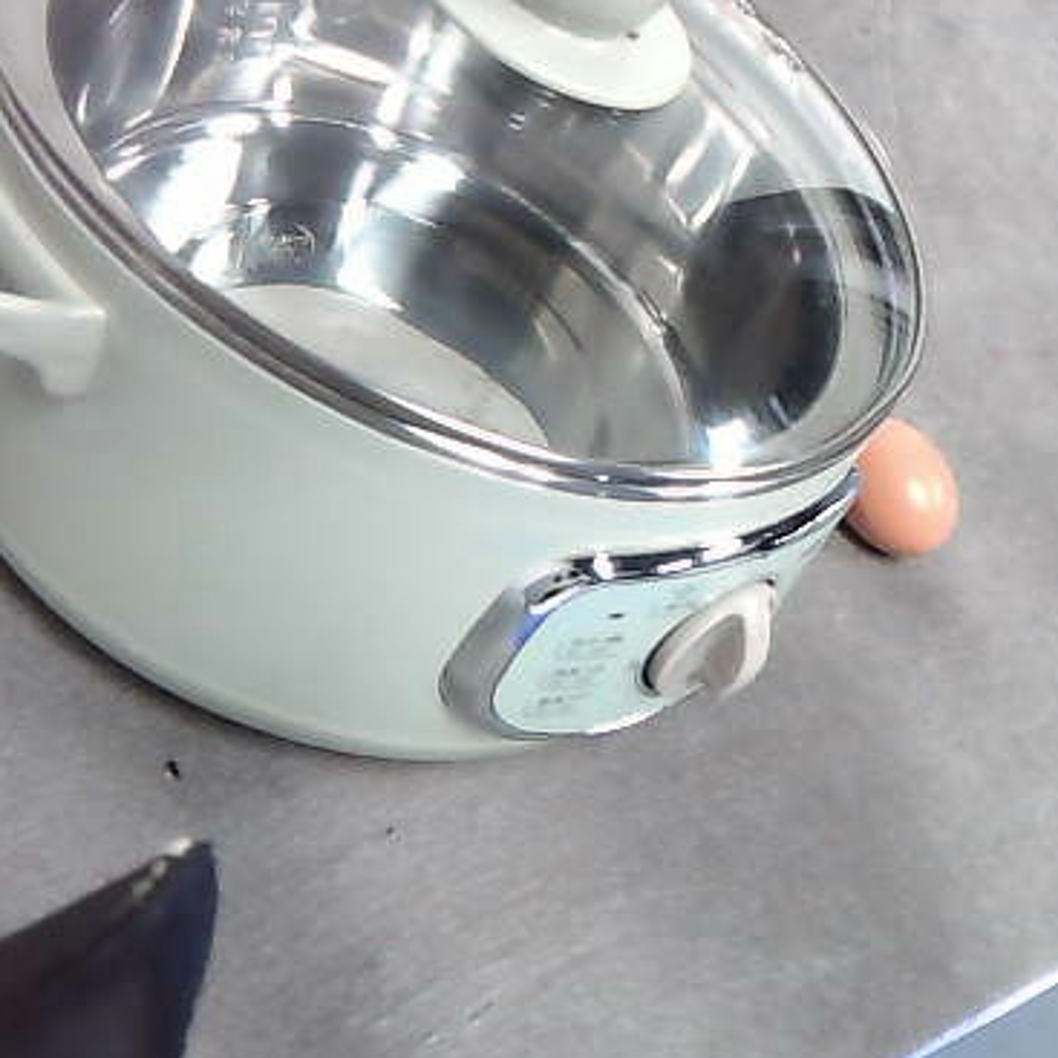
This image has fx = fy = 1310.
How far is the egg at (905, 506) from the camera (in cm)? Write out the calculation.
Actual size ≈ 5.1 cm
Edge pixels: (895, 554), (922, 430)
Apparent size = √((922 - 895)² + (554 - 430)²) = 127 px
Depth = focal length · actual size / apparent size = 1310 · 5.1 / 127 = 52.6 cm
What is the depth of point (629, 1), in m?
0.281
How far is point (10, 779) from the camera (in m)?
0.315
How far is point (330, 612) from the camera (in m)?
0.285
